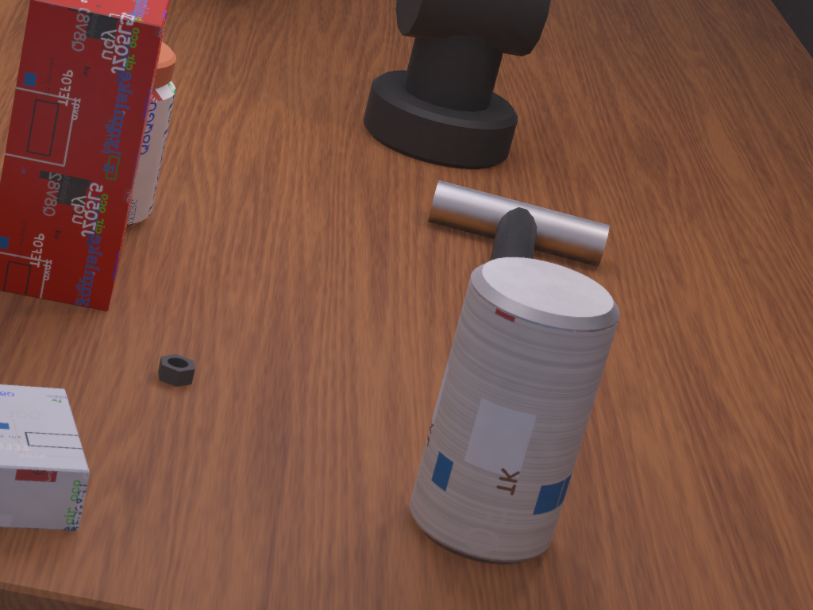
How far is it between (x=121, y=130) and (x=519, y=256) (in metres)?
0.278

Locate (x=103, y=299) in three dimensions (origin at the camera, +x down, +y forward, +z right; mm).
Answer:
(-3, 1002, -154)

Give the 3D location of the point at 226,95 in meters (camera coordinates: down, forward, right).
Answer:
(-0.145, 1.368, -0.125)

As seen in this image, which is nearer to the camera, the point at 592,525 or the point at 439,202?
the point at 592,525

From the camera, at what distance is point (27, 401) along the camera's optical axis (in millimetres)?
838

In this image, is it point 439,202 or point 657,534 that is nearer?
point 657,534

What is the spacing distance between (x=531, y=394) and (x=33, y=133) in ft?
0.981

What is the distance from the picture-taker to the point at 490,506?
84.7 centimetres

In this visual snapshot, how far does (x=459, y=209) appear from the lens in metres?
1.218

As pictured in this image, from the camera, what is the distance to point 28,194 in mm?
977

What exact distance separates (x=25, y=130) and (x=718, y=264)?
51.1 cm

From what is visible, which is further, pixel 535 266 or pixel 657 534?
pixel 657 534

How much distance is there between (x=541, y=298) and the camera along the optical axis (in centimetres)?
82.8

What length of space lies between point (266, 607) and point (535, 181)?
0.619 m

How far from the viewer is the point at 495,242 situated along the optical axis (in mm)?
1177

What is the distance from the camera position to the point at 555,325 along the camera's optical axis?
2.670 ft

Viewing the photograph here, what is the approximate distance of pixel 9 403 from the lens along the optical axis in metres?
0.832
